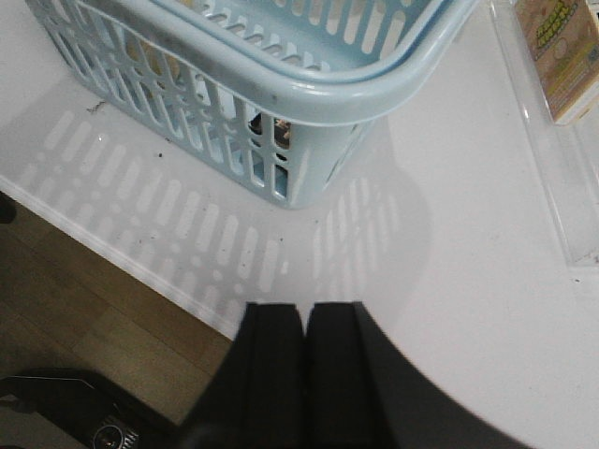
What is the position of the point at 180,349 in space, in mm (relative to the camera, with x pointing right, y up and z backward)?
(-265, -309, -1051)

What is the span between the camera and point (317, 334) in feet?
0.335

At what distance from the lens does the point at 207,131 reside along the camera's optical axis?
332 millimetres

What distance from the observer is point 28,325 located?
1.046 meters

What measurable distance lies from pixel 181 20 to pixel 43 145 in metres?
0.239

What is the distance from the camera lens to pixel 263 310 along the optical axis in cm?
10.9

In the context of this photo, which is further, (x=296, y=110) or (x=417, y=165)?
(x=417, y=165)

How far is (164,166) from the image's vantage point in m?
0.387

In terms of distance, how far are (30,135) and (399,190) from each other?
31.4cm

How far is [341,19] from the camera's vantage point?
0.408m

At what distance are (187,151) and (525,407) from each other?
0.323m

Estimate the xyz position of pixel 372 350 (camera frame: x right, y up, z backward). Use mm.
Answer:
(15, -27, -90)

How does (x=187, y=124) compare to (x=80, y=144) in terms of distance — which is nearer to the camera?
(x=187, y=124)

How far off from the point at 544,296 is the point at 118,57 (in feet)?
1.195

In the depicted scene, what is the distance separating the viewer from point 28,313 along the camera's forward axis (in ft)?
3.466

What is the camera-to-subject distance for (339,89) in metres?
0.200

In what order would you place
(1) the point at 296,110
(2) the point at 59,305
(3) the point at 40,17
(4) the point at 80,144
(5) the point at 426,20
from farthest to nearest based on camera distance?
(2) the point at 59,305 > (4) the point at 80,144 > (3) the point at 40,17 > (5) the point at 426,20 > (1) the point at 296,110

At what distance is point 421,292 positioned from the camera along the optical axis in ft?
1.186

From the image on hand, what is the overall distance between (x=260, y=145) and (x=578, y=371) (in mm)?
288

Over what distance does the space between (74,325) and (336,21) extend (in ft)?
3.061

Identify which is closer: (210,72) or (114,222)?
(210,72)

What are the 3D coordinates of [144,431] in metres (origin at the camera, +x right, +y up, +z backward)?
(-0.319, -0.458, -0.976)

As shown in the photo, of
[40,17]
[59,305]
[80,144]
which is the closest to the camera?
[40,17]
